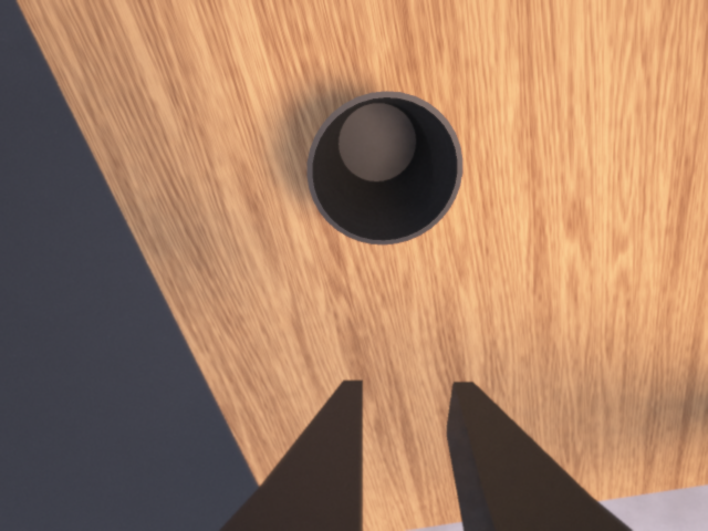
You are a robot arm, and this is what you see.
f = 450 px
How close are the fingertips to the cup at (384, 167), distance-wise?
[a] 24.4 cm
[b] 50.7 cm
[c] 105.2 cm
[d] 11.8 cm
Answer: a
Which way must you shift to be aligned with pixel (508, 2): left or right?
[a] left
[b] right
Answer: b
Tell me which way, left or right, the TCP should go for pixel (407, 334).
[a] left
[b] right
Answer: b
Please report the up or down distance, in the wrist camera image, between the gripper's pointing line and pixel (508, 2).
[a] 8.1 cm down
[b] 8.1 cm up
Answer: b
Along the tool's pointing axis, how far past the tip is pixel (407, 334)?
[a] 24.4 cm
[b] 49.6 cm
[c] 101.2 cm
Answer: a
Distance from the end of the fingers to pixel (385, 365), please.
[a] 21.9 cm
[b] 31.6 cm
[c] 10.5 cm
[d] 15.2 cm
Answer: b
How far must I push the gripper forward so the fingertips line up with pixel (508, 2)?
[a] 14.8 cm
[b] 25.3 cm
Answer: b
